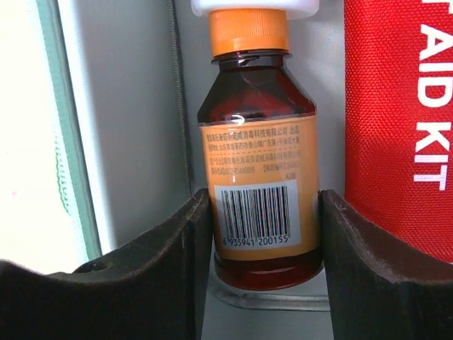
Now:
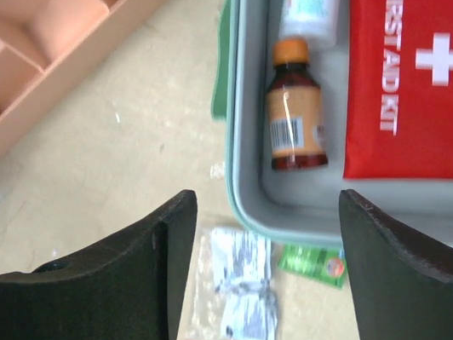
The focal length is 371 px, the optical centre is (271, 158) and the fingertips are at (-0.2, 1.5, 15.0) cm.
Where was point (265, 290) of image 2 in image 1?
out of view
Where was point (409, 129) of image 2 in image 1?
out of view
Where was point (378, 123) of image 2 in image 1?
[409, 172]
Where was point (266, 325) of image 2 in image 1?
out of view
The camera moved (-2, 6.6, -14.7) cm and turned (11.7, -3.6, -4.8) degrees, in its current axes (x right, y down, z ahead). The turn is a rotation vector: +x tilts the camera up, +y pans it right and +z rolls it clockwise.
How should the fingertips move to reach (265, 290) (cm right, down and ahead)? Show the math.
Match in image 1: out of view, so can't triangulate
Depth by eye ≈ 32.8 cm
Right of the camera = (x - centre x) × depth / focal length = (265 - 271) × 32.8 / 371 = -0.5 cm
Down from the camera = (y - centre y) × depth / focal length = (290 - 158) × 32.8 / 371 = 11.7 cm
From the fingertips = (right, down, depth) - fingertips = (-0.5, 11.7, 32.8) - (-0.2, 1.5, 15.0) = (-0.3, 10.2, 17.8) cm
Between the fingers? no
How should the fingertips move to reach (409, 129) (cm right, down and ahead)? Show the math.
Match in image 1: out of view, so can't triangulate
Depth by eye ≈ 28.0 cm
Right of the camera = (x - centre x) × depth / focal length = (409 - 271) × 28.0 / 371 = 10.4 cm
Down from the camera = (y - centre y) × depth / focal length = (129 - 158) × 28.0 / 371 = -2.2 cm
From the fingertips = (right, down, depth) - fingertips = (10.4, -2.2, 28.0) - (-0.2, 1.5, 15.0) = (10.6, -3.7, 13.0) cm
Between the fingers? no
